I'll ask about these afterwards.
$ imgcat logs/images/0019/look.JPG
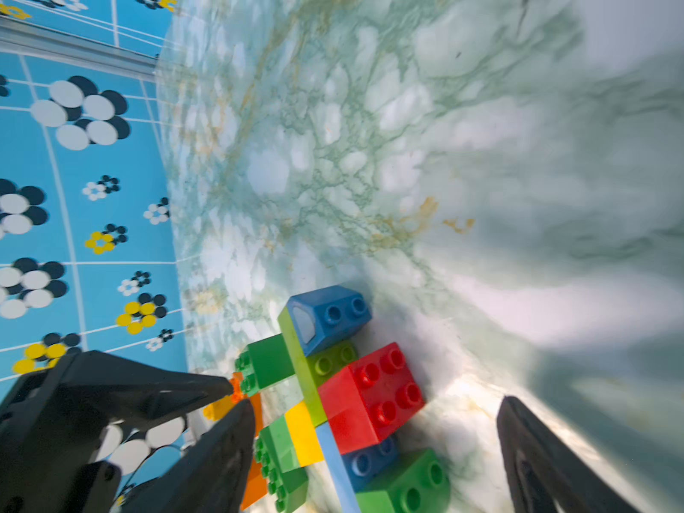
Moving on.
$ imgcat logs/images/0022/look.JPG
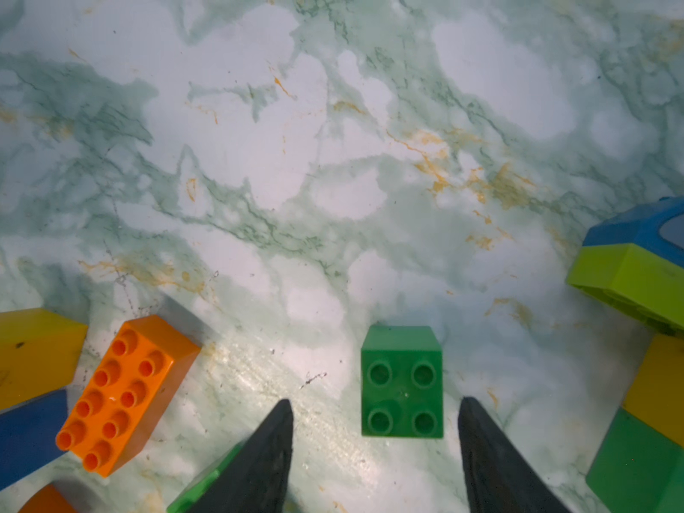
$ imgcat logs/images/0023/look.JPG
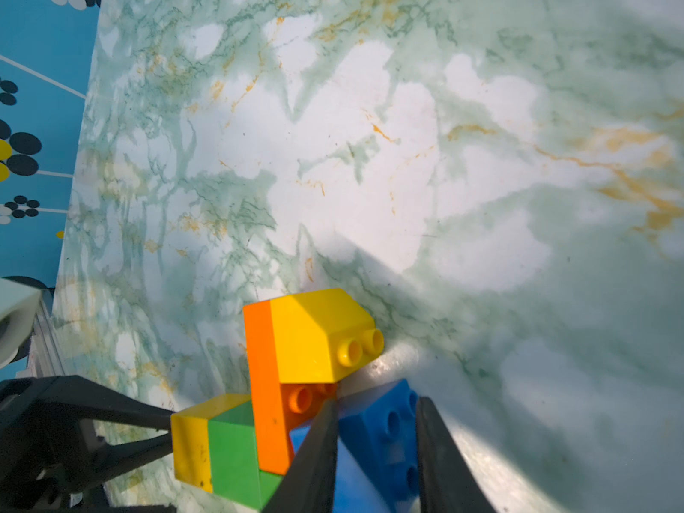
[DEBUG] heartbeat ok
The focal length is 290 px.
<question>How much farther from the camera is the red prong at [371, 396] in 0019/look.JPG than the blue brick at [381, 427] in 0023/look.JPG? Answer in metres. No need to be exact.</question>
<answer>0.03</answer>
